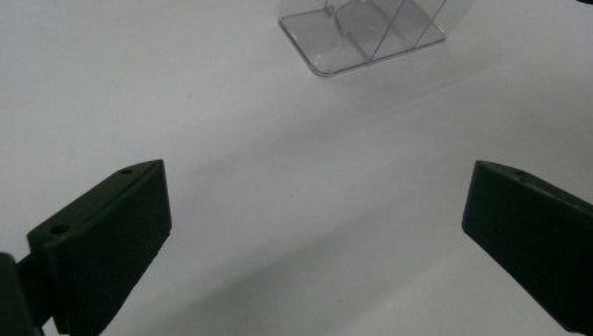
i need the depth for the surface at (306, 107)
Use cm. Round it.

approx. 18 cm

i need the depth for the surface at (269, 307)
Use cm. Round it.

approx. 13 cm

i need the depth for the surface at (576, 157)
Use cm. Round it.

approx. 21 cm

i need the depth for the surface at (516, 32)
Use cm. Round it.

approx. 27 cm

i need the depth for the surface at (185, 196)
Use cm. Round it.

approx. 14 cm

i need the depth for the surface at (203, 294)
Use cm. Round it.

approx. 13 cm

